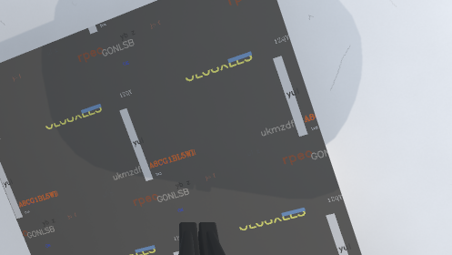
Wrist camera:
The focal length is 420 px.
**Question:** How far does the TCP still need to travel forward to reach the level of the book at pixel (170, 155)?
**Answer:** 3.3 centimetres

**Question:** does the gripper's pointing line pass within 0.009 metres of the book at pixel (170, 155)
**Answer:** no

